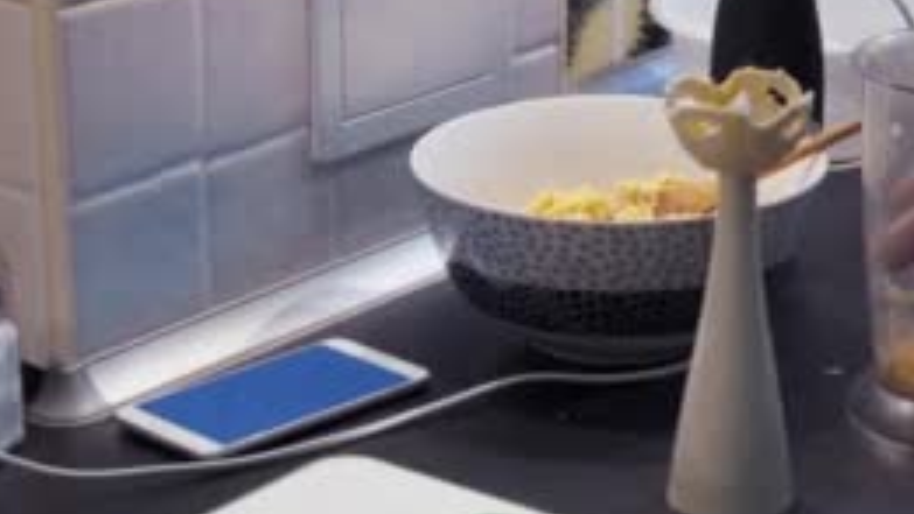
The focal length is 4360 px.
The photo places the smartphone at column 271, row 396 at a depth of 211 cm.
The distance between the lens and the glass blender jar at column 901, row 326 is 210 cm.
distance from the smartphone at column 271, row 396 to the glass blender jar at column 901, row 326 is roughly 31 cm
